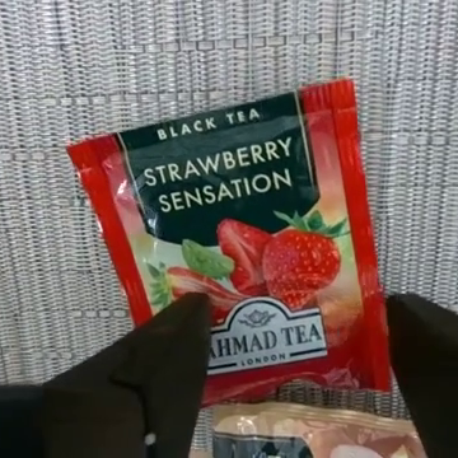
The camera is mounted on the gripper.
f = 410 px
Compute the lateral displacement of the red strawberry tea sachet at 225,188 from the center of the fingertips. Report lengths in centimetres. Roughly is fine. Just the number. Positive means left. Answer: +2
